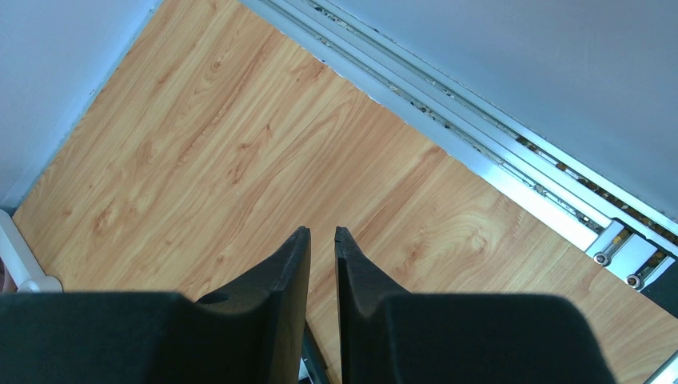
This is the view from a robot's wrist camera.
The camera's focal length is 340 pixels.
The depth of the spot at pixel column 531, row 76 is 324 millimetres.
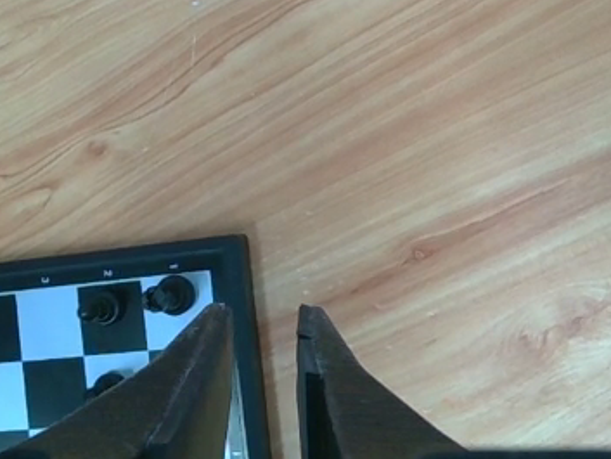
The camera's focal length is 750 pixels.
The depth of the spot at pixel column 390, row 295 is 326 millimetres.
